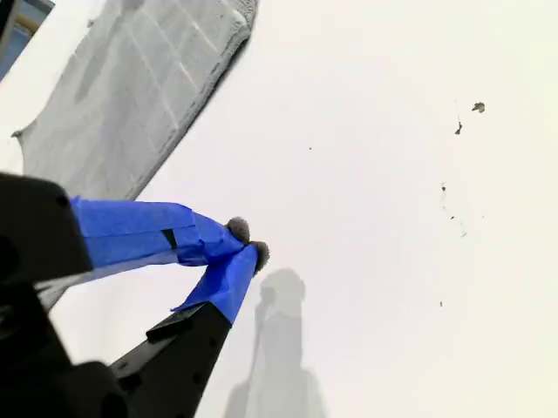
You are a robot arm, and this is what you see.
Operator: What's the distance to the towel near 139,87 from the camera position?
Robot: 0.306 m or so.
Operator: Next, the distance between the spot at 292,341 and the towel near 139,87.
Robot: Roughly 0.244 m in a straight line.
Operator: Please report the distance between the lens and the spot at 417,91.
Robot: Estimated at 0.144 m.
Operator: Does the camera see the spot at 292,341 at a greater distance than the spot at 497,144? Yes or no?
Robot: Yes
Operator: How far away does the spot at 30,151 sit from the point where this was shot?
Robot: 0.444 m, roughly.
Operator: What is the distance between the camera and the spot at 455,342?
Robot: I'd estimate 0.110 m.
